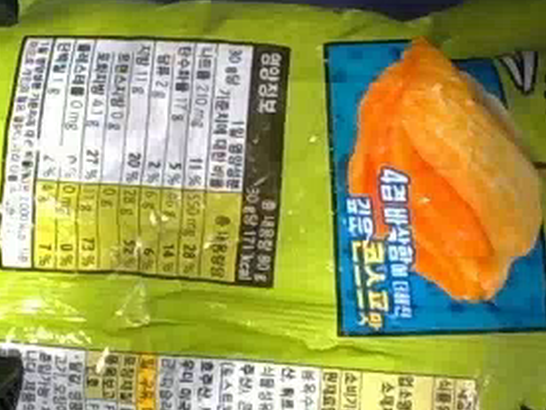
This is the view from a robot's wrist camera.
does the snack bag at (306, 314) sit further than 400 mm away from the lens
Return a boolean. false
how far away is the surface at (142, 99) from the camera in this shot
Tell me briefly. Depth: 181 mm.
How far would I have to move to get from the snack bag at (306, 314) to the surface at (436, 117) in a straight line? Tell me briefly. Roughly 53 mm in a straight line.
distance camera the surface at (58, 253)
Answer in a sentence. It's about 179 mm away.
Give me the depth of the surface at (198, 288). Tell me briefly. Roughly 175 mm.
